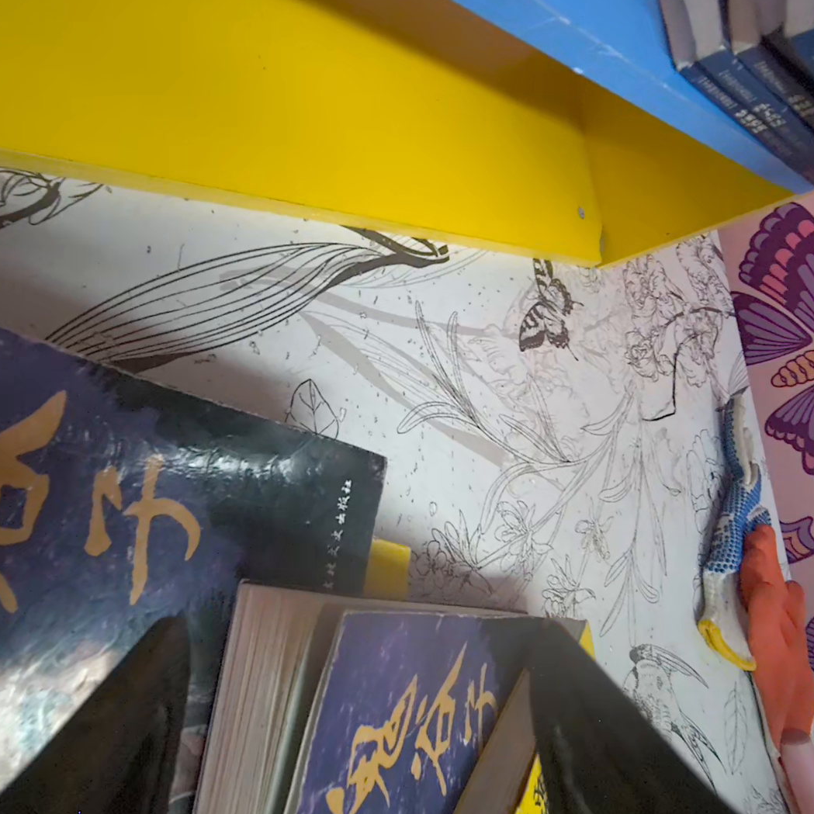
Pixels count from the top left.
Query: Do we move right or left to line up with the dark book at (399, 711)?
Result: To center on the dark book at (399, 711), the arm must translate right.
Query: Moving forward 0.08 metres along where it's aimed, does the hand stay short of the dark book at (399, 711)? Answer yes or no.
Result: No
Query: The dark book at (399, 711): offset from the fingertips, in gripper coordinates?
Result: In the end effector's own frame, reaching the dark book at (399, 711) takes a move of 0.014 metres right, 0.080 metres down and 0.037 metres forward.
